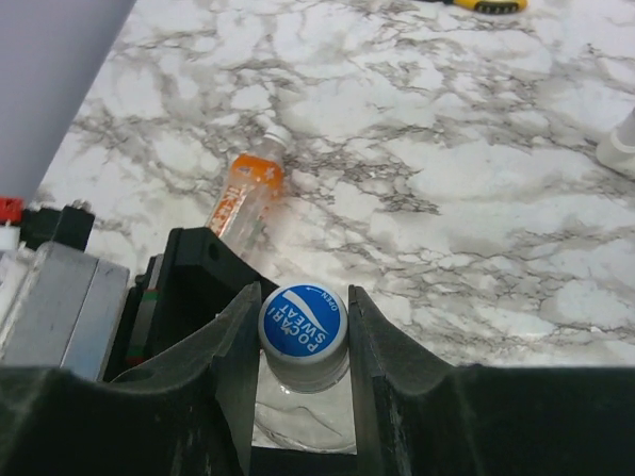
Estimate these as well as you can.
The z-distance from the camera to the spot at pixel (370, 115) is fifty-two centimetres.
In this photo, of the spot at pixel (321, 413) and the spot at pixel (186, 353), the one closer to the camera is the spot at pixel (186, 353).
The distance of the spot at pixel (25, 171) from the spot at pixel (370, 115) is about fifty-two centimetres.
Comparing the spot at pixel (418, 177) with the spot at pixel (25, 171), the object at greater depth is the spot at pixel (25, 171).
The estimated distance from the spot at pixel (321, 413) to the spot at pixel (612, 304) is thirty-one centimetres.
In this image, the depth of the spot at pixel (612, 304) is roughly forty centimetres.
